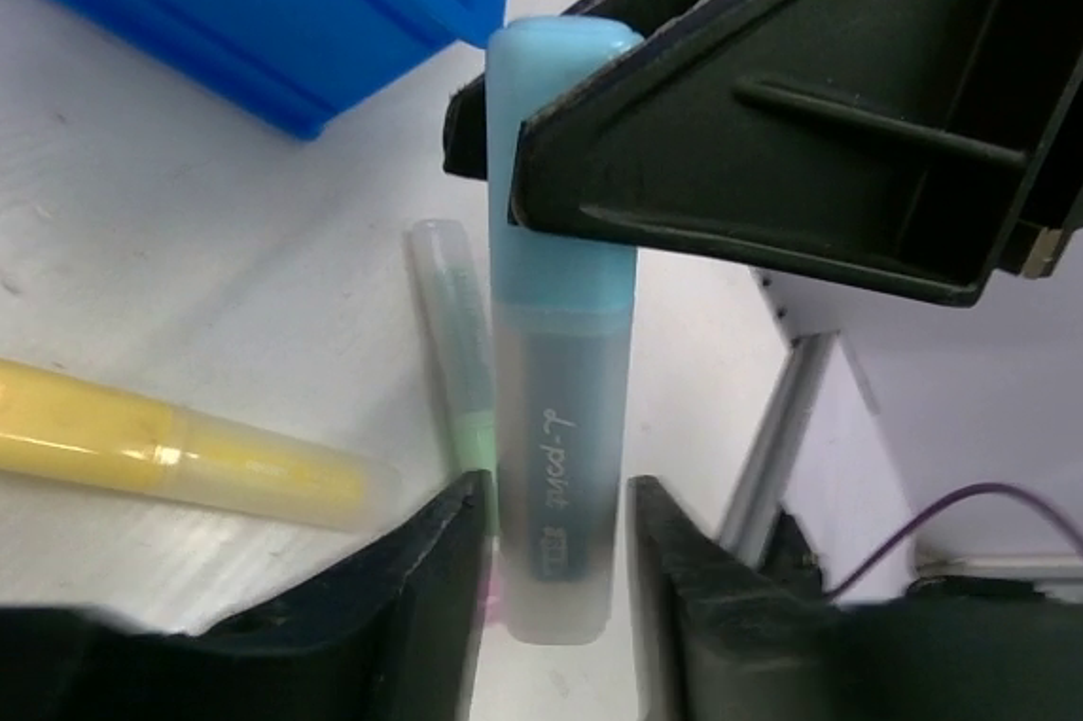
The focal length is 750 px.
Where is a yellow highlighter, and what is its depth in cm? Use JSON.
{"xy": [65, 428], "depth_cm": 16.8}
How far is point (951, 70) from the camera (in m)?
0.116
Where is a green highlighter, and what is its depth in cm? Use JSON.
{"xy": [443, 265], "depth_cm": 27.1}
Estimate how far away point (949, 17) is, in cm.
11.1
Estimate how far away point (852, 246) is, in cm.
12.4
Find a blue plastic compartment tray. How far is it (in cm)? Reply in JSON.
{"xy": [292, 31], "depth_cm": 19.8}
